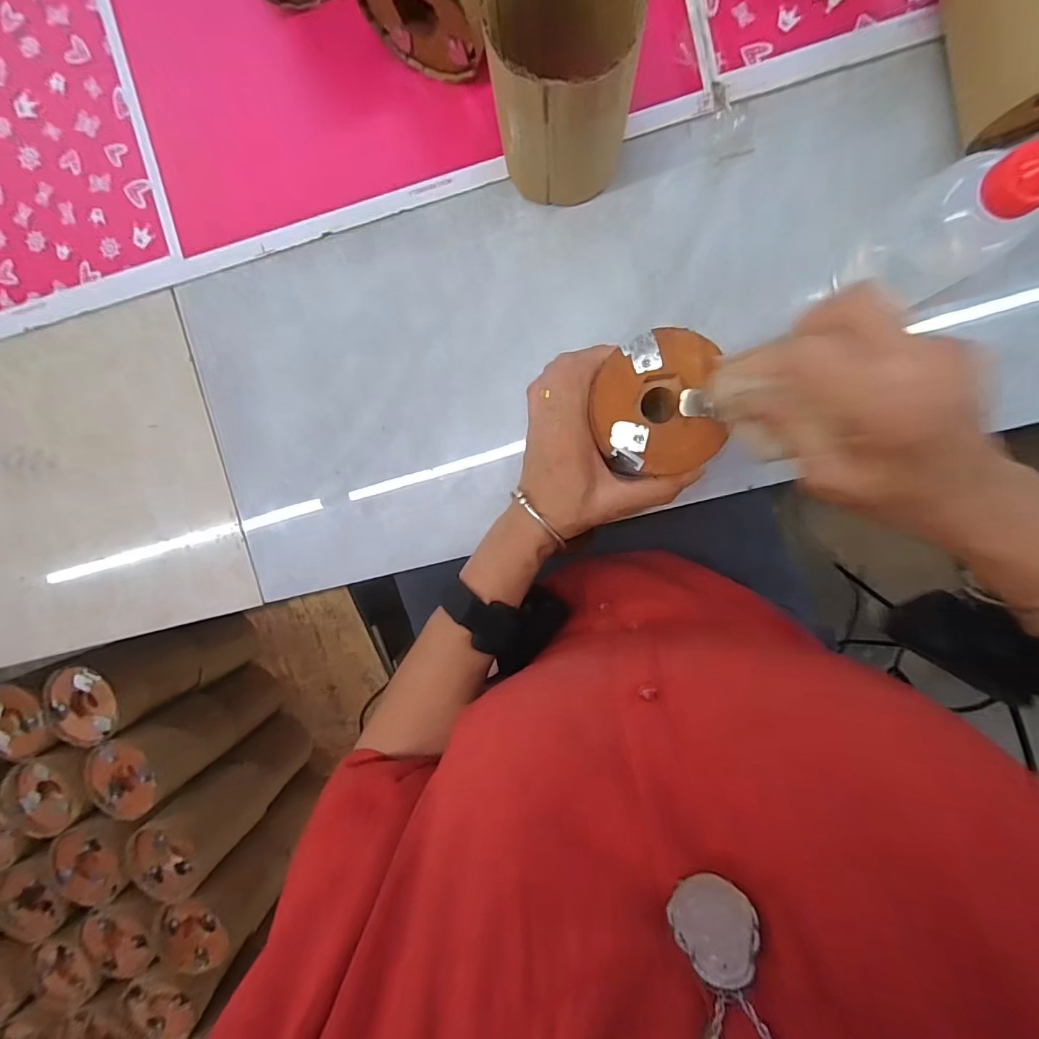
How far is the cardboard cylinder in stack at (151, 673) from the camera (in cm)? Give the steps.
Edge pixels: (50, 722), (245, 616)
Actual size ~ 27.2 cm
Size in pixels = sqrt((245 - 50)**2 + (722 - 616)**2) = 222 px
Focal length ~ 470 px
Depth = focal length * actual size / size in pixels = 470 * 27.2 / 222 = 57.6 cm
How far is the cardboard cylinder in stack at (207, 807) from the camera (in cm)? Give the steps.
Edge pixels: (136, 886), (300, 724)
Actual size ~ 28.8 cm
Size in pixels = sqrt((300 - 136)**2 + (886 - 724)**2) = 231 px
Depth = focal length * actual size / size in pixels = 470 * 28.8 / 231 = 58.6 cm
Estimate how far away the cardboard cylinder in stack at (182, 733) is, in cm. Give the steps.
Edge pixels: (92, 798), (278, 687)
Actual size ~ 27.3 cm
Size in pixels = sqrt((278 - 92)**2 + (798 - 687)**2) = 217 px
Depth = focal length * actual size / size in pixels = 470 * 27.3 / 217 = 59.1 cm
